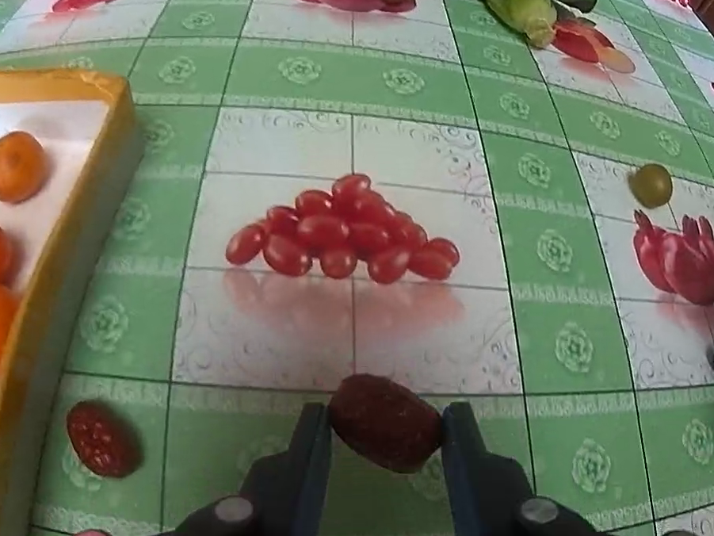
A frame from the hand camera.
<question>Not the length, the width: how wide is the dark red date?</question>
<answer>about 0.029 meters</answer>
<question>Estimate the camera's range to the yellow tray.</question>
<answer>about 0.113 meters</answer>
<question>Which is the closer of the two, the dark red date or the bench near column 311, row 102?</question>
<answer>the dark red date</answer>
